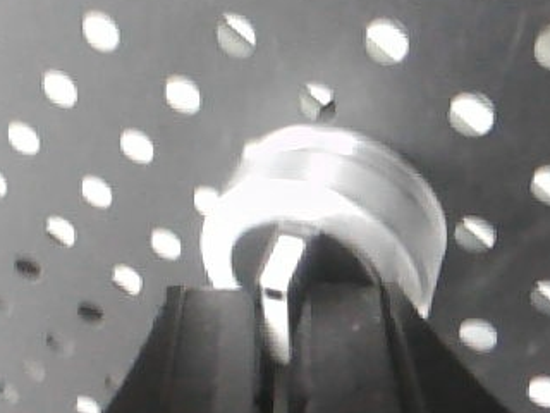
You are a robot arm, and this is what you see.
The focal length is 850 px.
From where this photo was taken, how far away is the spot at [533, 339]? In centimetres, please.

Around 16.6cm.

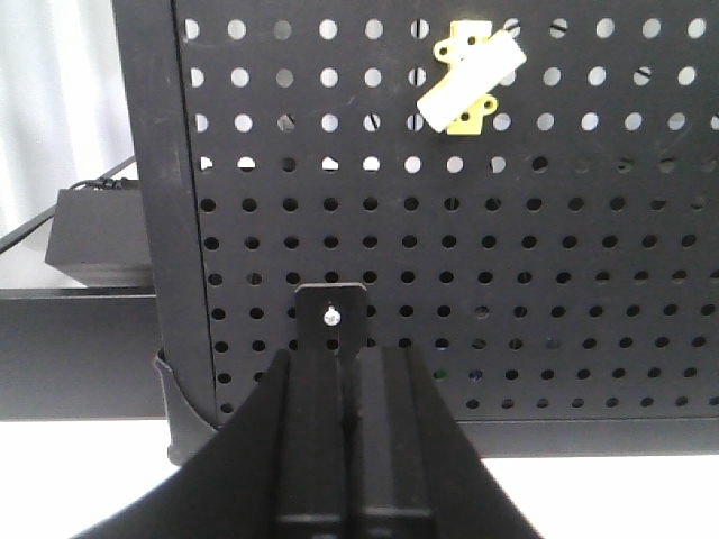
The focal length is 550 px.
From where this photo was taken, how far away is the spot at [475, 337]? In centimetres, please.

Around 23.8cm.

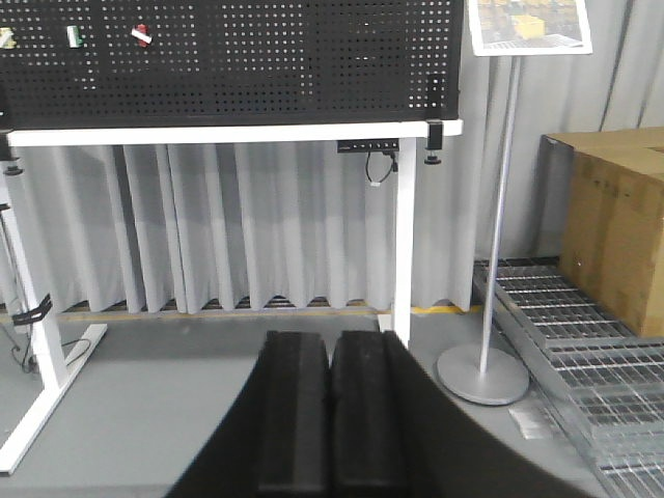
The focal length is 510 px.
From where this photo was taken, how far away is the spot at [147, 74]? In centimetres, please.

Around 102.1cm.

